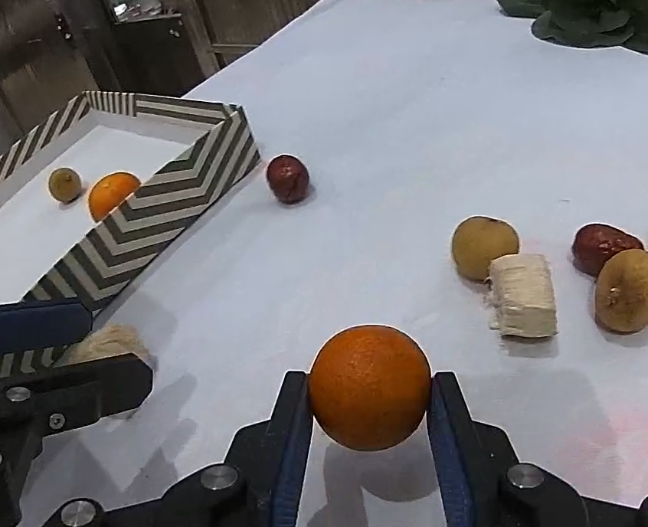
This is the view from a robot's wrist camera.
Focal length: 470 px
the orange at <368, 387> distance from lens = 10.6 cm
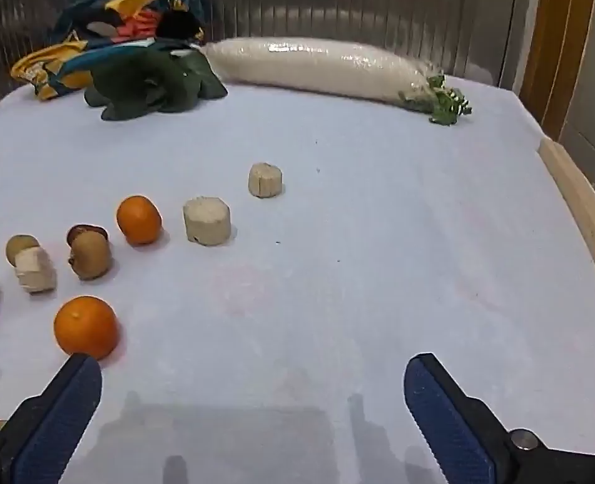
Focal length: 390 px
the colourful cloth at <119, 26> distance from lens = 52.3 cm
